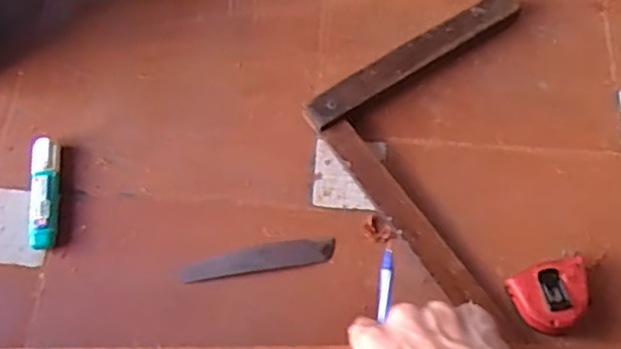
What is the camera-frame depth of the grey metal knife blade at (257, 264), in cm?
58.1
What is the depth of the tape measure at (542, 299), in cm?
54.7
